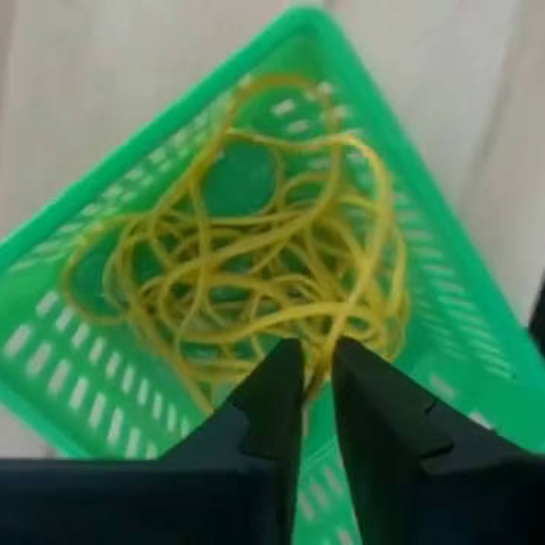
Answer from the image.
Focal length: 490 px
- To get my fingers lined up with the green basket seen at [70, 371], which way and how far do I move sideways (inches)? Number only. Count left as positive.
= +2.7
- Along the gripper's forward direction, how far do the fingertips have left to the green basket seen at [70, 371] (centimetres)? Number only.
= 2.2
